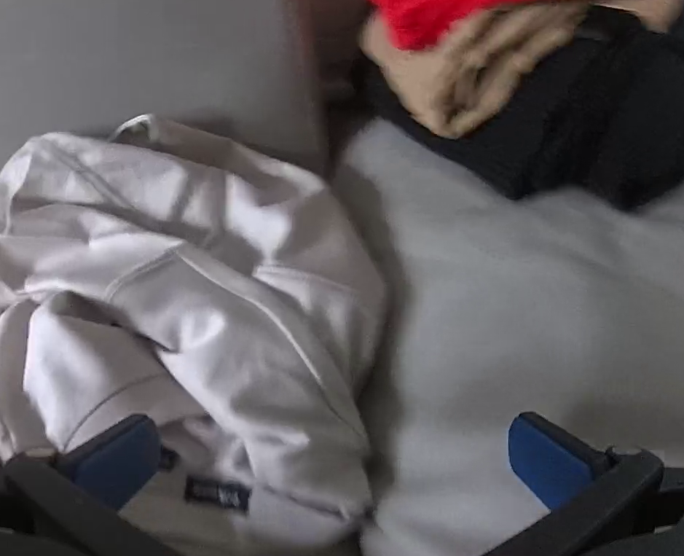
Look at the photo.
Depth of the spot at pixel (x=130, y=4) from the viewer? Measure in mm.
~291 millimeters
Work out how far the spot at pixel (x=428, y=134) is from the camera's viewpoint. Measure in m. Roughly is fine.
~0.27 meters
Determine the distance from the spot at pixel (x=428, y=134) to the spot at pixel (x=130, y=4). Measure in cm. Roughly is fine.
~20 centimeters
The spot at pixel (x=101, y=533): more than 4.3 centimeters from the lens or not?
yes
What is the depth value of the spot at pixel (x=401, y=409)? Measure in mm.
~197 millimeters
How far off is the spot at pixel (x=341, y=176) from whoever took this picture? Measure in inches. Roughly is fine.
~13 inches
